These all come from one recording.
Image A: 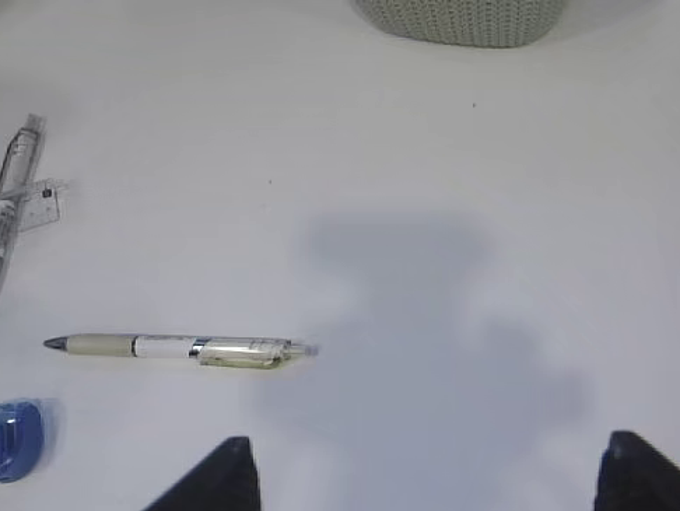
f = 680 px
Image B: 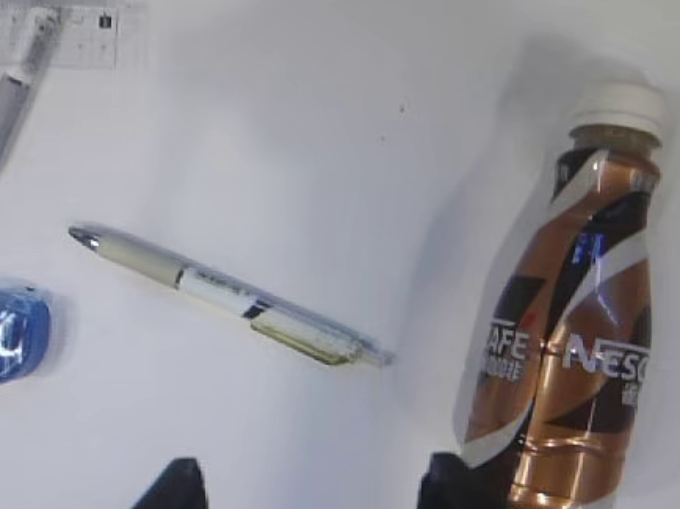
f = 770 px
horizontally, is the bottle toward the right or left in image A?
left
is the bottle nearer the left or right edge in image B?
right
